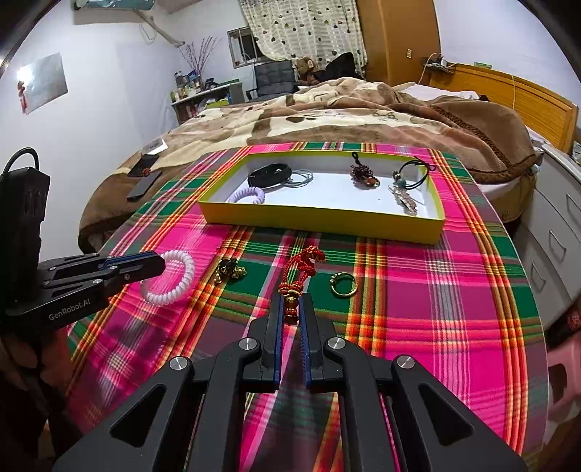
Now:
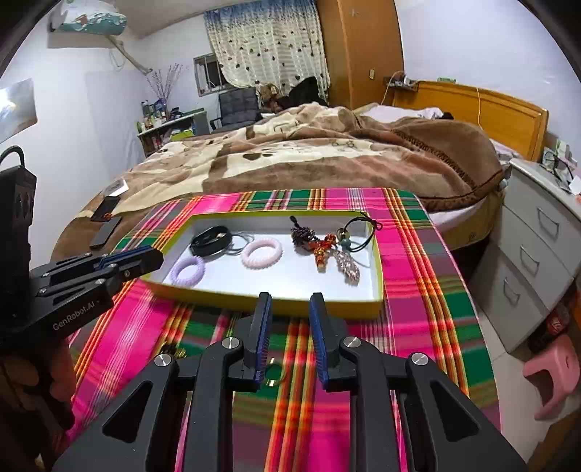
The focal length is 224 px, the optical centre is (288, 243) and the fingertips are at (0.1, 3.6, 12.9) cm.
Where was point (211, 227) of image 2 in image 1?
[268, 164]
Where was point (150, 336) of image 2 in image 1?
[203, 257]
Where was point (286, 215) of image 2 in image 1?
[346, 155]
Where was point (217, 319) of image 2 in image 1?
[281, 238]
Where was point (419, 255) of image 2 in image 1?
[466, 202]
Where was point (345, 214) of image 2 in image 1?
[400, 158]
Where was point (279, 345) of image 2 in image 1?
[347, 261]
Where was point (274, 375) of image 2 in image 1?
[344, 288]
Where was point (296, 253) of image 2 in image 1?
[356, 188]
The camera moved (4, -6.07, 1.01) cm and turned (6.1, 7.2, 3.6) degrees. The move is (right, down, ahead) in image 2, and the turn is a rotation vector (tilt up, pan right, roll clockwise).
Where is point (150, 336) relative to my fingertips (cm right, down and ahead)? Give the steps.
In image 1: (203, 257)
Lens distortion: too large to triangulate
Estimated depth ≈ 20.7 cm
Right of the camera ≈ -16.0 cm
Down from the camera ≈ 10.7 cm
Offset = (right, down, depth) − fingertips = (-16.0, 10.7, 20.7) − (0.1, 3.6, 12.9) = (-16.1, 7.1, 7.8) cm
Between the fingers? no
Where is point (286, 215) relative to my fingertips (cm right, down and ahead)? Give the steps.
In image 1: (346, 155)
Lens distortion: too large to triangulate
Estimated depth ≈ 32.2 cm
Right of the camera = (x − centre x) × depth ÷ focal length = (286 − 288) × 32.2 ÷ 224 = -0.3 cm
Down from the camera = (y − centre y) × depth ÷ focal length = (215 − 243) × 32.2 ÷ 224 = -4.0 cm
Offset = (right, down, depth) − fingertips = (-0.3, -4.0, 32.2) − (0.1, 3.6, 12.9) = (-0.4, -7.6, 19.3) cm
Between the fingers? no
